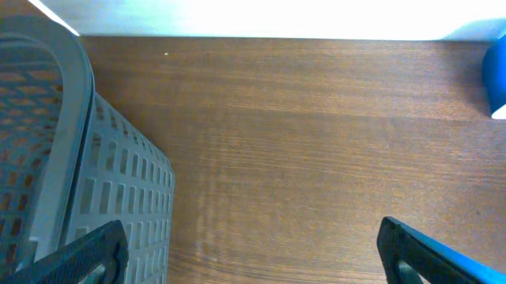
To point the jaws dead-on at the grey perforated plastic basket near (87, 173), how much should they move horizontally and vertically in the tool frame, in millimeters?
left: 124 millimeters, then down: 33 millimeters
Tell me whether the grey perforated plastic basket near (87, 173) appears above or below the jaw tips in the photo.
above
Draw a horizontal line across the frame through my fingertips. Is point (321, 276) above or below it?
below
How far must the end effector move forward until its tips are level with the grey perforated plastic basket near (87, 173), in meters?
0.090 meters
